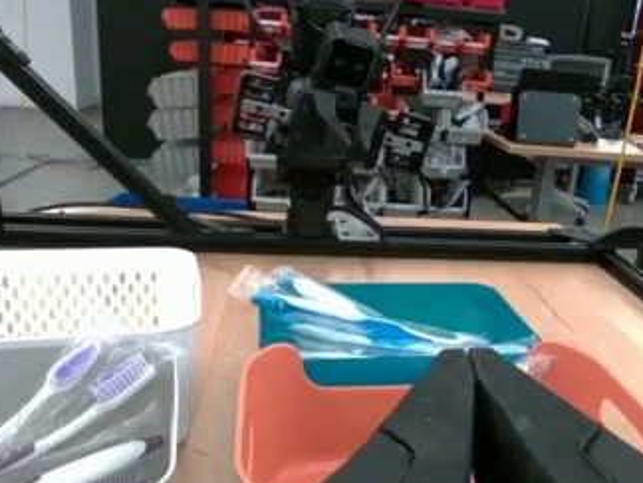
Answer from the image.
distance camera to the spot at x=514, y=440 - 7.1 centimeters
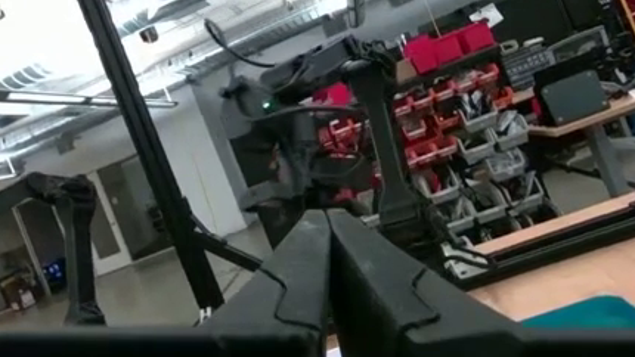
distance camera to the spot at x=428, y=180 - 252.3 centimeters
